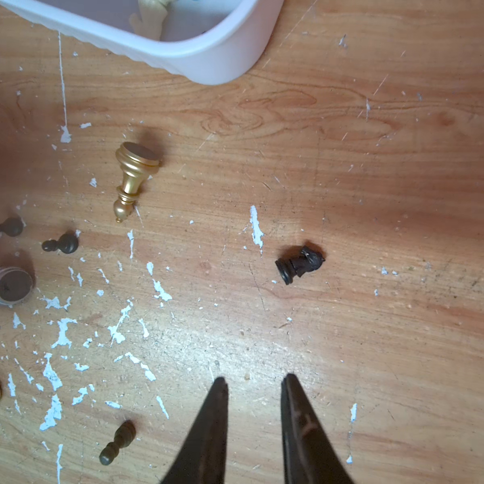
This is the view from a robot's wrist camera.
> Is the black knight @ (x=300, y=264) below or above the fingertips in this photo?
Above.
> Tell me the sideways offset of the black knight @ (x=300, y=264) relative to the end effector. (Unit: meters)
0.028 metres right.
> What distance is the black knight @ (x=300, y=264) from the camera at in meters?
0.183 metres.
